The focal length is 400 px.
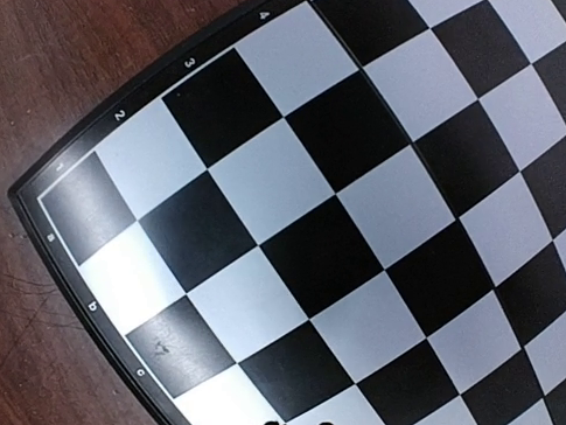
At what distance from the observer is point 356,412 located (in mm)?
137

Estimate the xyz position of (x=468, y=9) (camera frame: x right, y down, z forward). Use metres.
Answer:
(0.071, -0.079, 0.128)

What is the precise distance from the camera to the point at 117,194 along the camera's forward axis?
136 mm

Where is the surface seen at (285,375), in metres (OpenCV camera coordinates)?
(0.001, 0.060, 0.137)

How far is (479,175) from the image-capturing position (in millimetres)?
131

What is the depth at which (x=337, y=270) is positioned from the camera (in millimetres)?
134

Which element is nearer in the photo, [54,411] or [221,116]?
[221,116]

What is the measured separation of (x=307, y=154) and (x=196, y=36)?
60 millimetres

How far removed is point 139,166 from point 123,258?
34 millimetres

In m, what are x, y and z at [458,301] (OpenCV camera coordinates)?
(0.065, 0.033, 0.134)

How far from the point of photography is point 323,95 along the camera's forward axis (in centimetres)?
13.2

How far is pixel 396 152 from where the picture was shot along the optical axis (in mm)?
132

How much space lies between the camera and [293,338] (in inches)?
5.36

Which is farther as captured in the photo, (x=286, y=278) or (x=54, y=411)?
(x=54, y=411)

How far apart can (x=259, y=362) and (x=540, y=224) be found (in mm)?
120

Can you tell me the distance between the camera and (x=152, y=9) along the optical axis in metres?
0.15

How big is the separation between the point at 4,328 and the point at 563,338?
260mm

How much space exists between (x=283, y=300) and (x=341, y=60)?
0.09 m

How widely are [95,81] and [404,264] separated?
0.14 m

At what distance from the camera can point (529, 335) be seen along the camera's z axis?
134mm
